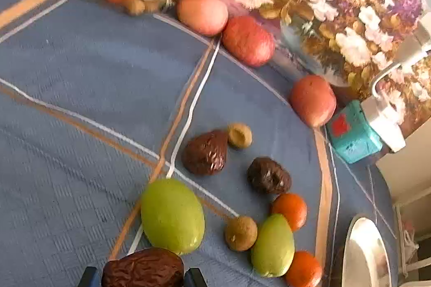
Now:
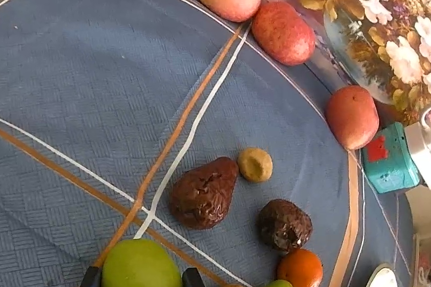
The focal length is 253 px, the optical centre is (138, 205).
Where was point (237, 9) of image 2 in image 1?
[210, 25]
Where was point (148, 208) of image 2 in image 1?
[170, 163]
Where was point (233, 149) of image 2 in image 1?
[221, 126]
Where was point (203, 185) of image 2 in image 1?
[207, 141]
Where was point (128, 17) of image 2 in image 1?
[131, 36]
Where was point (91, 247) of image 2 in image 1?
[132, 192]
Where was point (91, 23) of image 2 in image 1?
[105, 40]
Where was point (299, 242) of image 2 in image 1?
[282, 184]
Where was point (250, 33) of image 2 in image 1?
[221, 44]
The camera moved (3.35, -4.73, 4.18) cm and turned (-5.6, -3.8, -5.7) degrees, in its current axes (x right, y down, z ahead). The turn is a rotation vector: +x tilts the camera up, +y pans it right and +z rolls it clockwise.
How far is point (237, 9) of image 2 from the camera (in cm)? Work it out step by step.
In image 1: (210, 25)
Lens distortion: too large to triangulate
Depth: about 18.5 cm
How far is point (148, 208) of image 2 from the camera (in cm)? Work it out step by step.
In image 1: (170, 163)
Lens distortion: small
Without the rotation = (170, 163) rotated by (5.6, 3.8, 5.7) degrees = (193, 141)
Parallax in y = 141 - 208 = -67 px
Pixels from centre = 141 - 205 = -64 px
Depth = (focal length * move down - pixels from centre * move ahead) / parallax = (253 * (-4.73) - (-64) * 4.18) / (-67) = (-1196.69 - (-267.52)) / (-67) = -929.17 / (-67) = 13.9 cm
